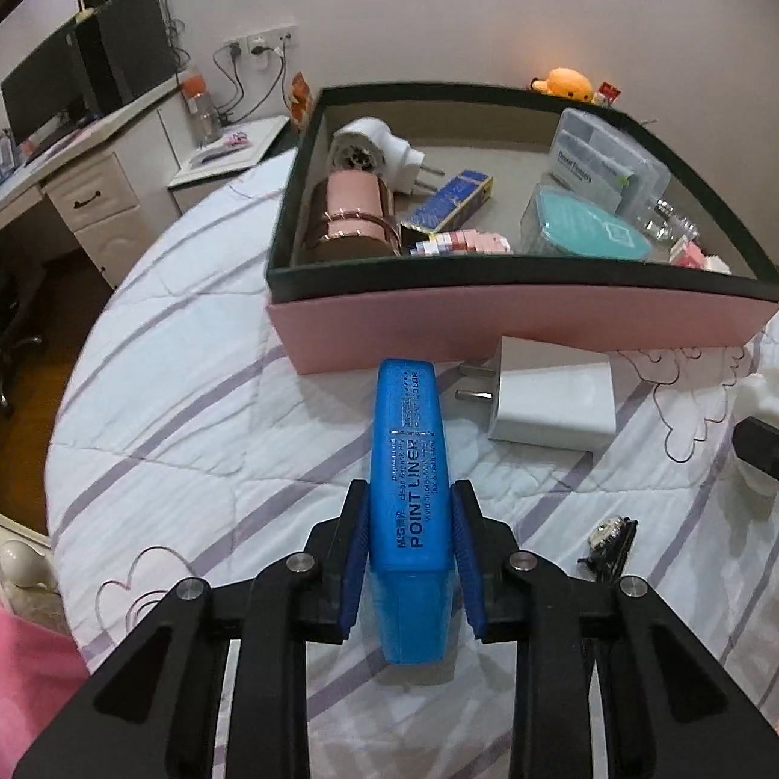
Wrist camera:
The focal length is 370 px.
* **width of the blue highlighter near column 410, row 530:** 2.3 cm.
